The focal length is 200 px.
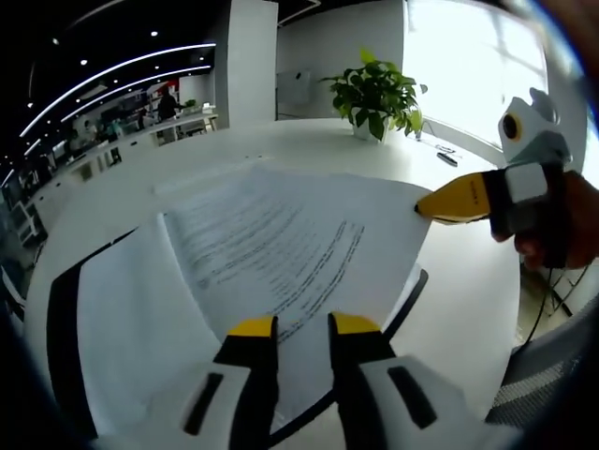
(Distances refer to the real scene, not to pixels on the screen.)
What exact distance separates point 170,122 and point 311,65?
2.241 m

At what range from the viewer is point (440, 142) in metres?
1.026

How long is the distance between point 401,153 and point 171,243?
678 millimetres

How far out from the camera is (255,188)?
0.298 m

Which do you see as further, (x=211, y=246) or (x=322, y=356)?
(x=211, y=246)

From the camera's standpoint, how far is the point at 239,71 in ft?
6.380

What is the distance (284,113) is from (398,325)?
3705 mm

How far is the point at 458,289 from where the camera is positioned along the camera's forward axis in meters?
0.164

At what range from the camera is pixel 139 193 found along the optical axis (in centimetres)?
32.5

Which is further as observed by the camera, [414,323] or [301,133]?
[301,133]

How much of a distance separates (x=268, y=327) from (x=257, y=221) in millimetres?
157

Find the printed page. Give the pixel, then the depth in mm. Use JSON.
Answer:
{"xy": [282, 244], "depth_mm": 204}

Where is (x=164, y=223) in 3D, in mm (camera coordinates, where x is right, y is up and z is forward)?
(-190, 2, 224)

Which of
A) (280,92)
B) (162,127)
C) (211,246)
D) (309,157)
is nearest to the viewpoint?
(211,246)

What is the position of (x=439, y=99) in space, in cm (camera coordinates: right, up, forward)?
(148.2, 135.6, 142.3)

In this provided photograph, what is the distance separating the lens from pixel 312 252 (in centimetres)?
19.2

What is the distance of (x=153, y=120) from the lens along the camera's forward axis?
9.768 feet

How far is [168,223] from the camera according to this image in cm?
22.4
